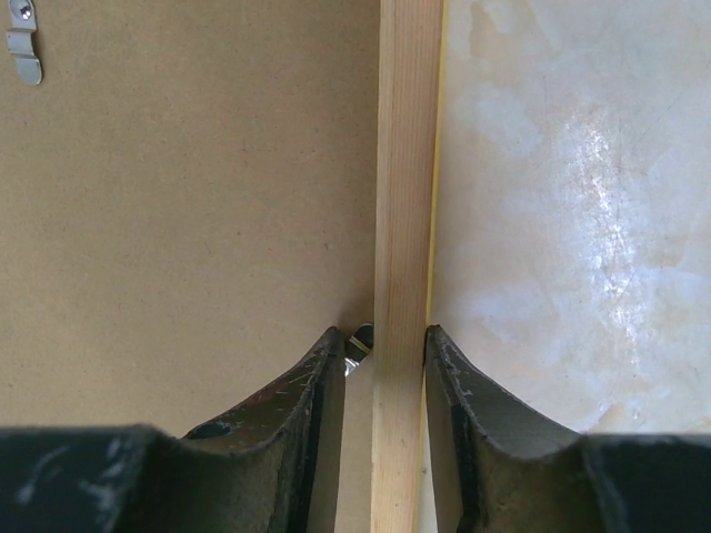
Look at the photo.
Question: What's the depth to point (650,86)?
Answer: Point (650,86) lies at roughly 4.7 in from the camera.

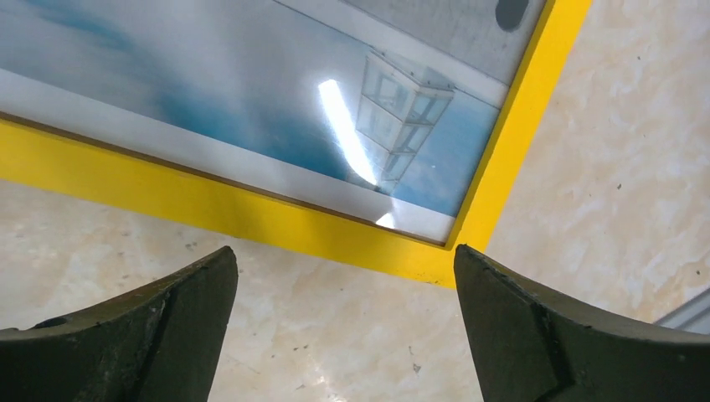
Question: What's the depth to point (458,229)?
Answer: Point (458,229) lies at roughly 8.3 in from the camera.

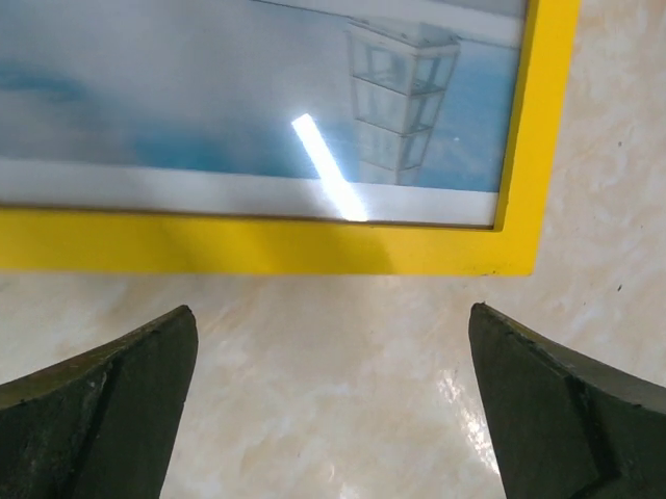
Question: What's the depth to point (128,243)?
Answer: Point (128,243) lies at roughly 6.8 in from the camera.

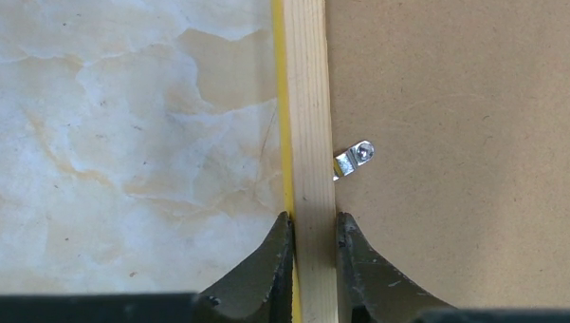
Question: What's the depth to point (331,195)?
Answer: Point (331,195) lies at roughly 5.8 in from the camera.

